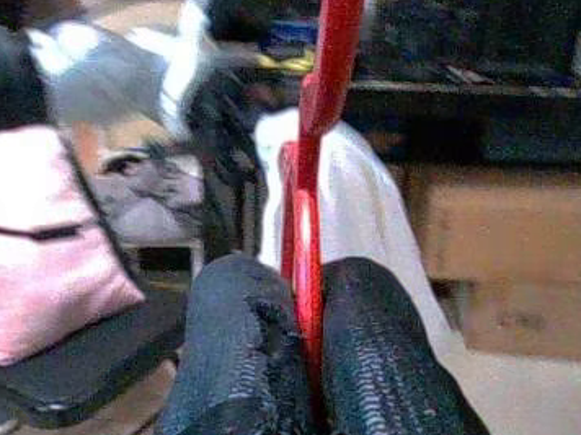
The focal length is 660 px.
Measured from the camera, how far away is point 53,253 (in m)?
0.960

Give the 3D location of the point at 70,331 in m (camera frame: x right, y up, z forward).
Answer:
(-0.335, -0.174, 0.981)

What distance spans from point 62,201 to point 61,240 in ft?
0.195

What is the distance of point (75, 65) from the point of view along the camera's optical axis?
0.404 meters

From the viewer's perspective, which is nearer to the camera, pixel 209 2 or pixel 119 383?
pixel 209 2

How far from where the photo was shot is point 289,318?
7.6 cm

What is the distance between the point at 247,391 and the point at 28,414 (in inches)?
36.44

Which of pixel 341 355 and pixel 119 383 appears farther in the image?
pixel 119 383

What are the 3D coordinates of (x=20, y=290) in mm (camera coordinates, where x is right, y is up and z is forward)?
(-392, -106, 930)

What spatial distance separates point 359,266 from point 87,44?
36.4 centimetres

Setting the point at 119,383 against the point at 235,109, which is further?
the point at 119,383

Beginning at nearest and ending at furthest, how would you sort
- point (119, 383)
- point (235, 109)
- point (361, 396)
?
point (361, 396) → point (235, 109) → point (119, 383)

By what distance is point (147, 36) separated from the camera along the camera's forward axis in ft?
1.378

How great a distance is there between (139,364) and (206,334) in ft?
3.043

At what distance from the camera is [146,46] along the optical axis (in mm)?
413

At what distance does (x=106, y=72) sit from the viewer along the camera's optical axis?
0.409 metres

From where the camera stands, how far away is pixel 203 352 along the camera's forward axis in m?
0.070

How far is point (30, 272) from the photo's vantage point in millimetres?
939

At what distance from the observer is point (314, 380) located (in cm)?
7.2

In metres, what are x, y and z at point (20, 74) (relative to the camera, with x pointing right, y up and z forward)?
(-0.164, 0.087, 0.394)

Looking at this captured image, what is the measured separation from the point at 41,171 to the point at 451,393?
3.228 ft

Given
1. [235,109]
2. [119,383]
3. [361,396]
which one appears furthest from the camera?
[119,383]

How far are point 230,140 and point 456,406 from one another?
0.330 meters
